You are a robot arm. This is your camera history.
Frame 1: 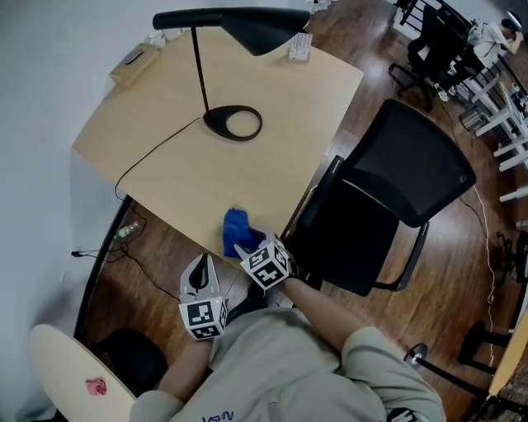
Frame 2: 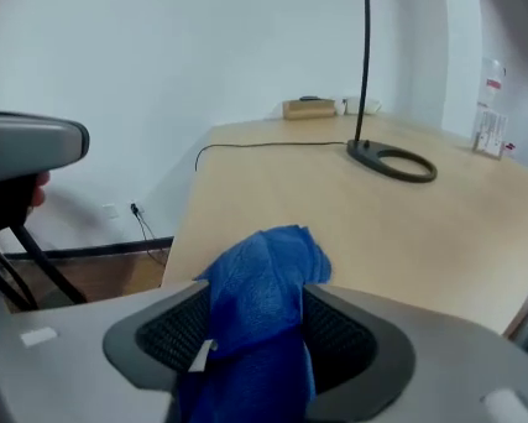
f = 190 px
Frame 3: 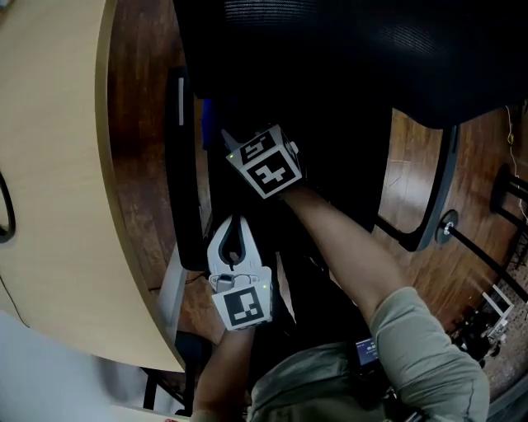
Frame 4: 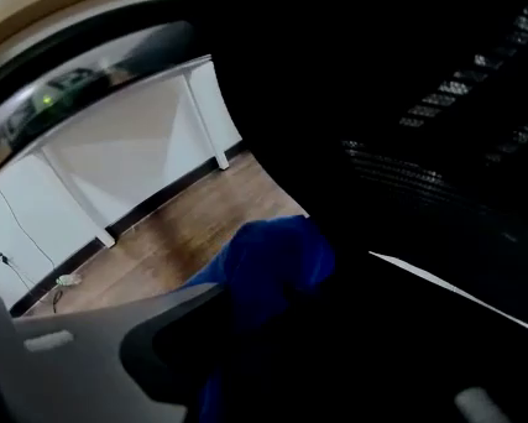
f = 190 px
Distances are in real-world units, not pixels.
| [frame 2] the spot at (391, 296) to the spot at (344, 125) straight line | 69.3cm |
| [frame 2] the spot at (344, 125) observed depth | 65.8cm |
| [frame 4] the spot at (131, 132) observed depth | 84.0cm |
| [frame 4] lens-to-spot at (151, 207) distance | 110.4cm |
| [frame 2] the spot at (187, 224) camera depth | 25.0cm |
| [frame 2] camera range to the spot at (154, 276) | 106.5cm |
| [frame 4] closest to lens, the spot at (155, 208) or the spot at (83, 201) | the spot at (83, 201) |
